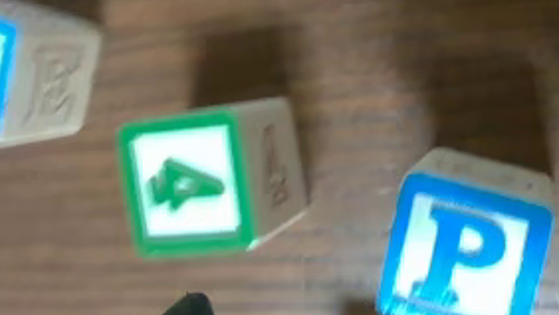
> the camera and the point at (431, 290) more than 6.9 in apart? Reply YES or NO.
NO
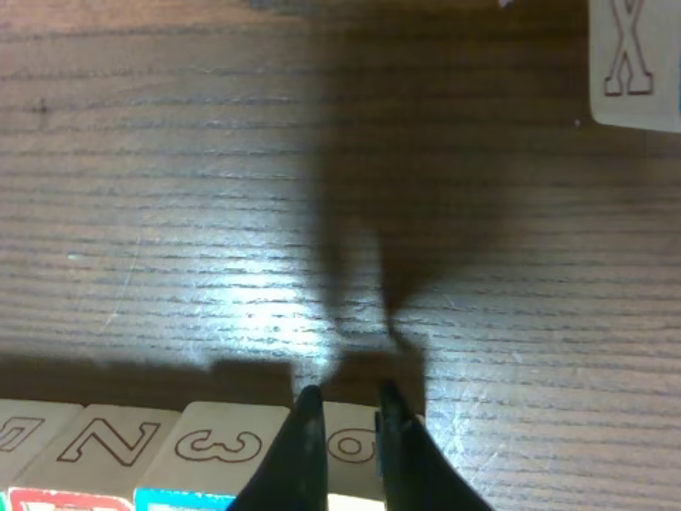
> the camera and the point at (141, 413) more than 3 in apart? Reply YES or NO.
YES
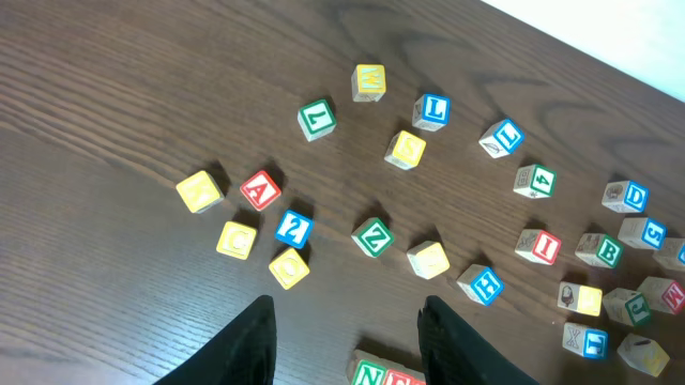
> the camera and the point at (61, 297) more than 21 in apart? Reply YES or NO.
NO
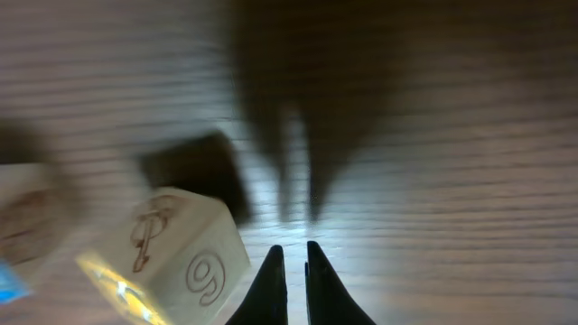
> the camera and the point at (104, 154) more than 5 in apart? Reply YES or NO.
NO
